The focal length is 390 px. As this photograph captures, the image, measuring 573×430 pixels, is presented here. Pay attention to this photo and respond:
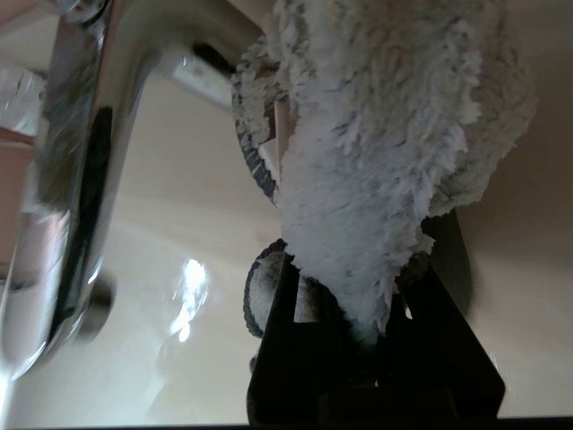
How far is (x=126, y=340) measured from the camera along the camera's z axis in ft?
1.420

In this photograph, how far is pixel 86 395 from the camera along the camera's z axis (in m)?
0.437

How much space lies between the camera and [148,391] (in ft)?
1.351

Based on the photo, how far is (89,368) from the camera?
1.443 ft

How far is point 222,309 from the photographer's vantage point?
37.3 centimetres

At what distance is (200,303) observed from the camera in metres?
0.391

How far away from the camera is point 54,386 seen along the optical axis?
43.8 cm

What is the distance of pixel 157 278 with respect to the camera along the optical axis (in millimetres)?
418
